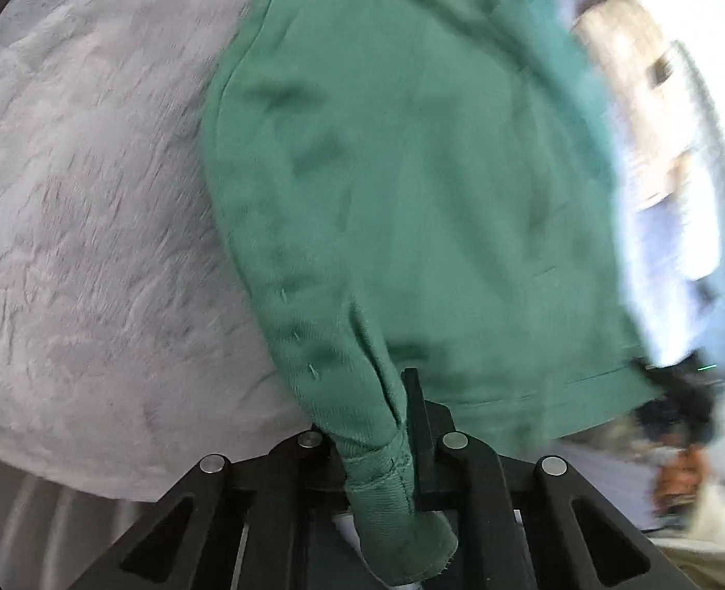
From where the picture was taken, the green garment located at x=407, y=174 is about 15 centimeters away.
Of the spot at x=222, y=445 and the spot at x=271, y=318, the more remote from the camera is the spot at x=222, y=445.
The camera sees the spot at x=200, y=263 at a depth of 13 centimeters.
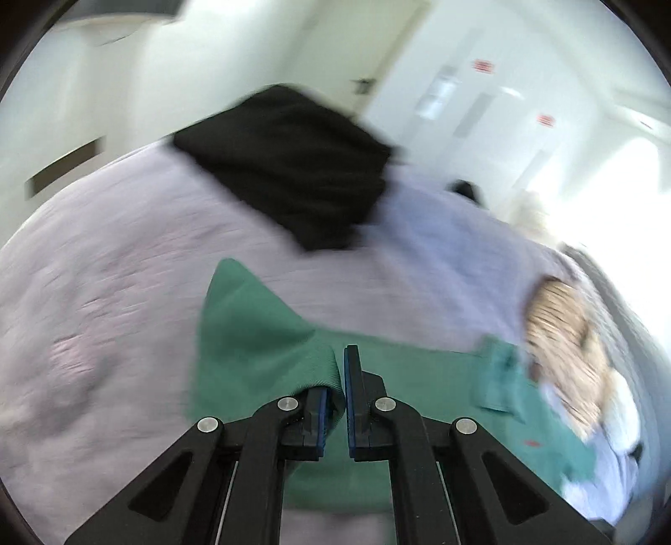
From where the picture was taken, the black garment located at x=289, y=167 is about 38 centimeters away.
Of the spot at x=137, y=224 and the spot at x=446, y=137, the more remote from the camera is the spot at x=446, y=137.
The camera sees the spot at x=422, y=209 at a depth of 56 centimeters.
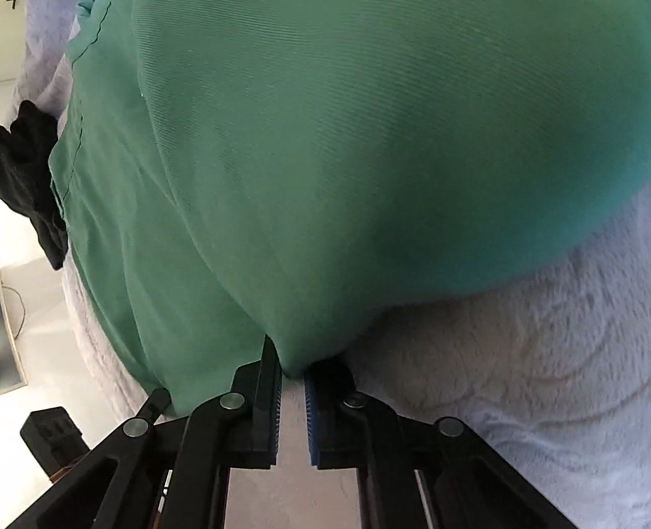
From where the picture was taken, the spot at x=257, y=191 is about 9 centimeters away.
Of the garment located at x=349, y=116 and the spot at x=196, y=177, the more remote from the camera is the spot at x=196, y=177.
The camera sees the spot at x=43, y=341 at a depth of 101 centimeters.
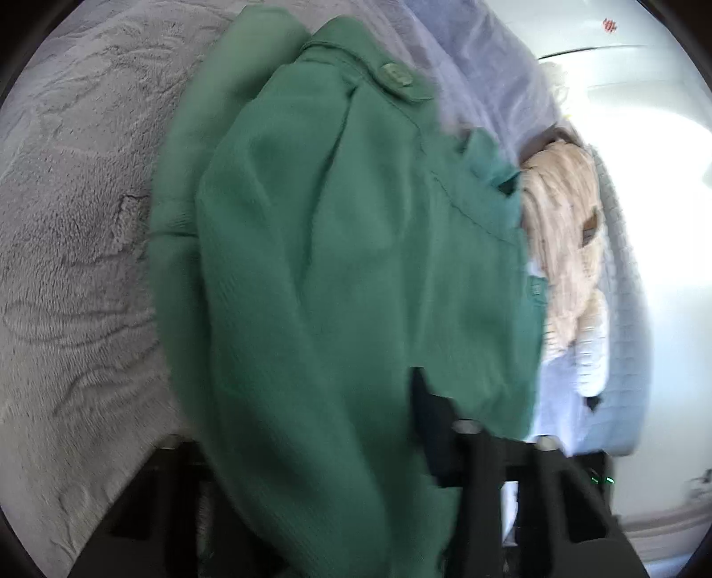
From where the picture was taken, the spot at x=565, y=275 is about 48 centimeters away.
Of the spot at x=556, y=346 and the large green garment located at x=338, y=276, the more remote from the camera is the spot at x=556, y=346.
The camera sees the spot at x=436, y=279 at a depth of 15 centimeters.
